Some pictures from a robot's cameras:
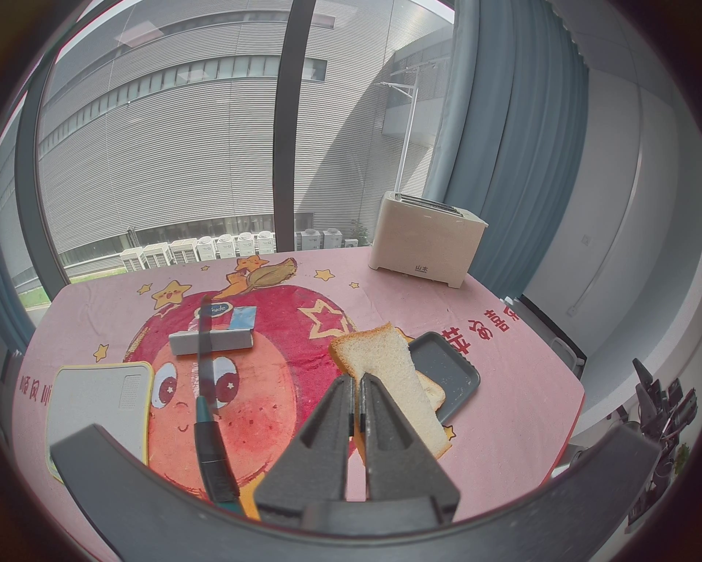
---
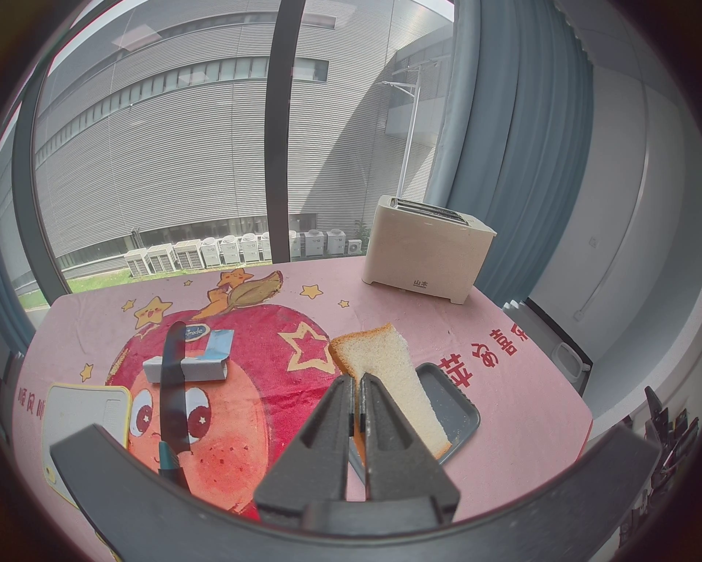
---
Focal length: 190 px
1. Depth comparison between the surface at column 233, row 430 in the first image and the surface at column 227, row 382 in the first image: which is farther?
The surface at column 227, row 382 in the first image
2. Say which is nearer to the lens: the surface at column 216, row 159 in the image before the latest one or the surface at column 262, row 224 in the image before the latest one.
The surface at column 216, row 159 in the image before the latest one
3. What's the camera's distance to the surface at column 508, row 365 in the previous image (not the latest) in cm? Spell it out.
Twenty-six centimetres
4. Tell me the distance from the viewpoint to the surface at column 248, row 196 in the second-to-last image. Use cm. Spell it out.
Fifty-nine centimetres
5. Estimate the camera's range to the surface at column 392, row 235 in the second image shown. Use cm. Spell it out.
Thirty-two centimetres
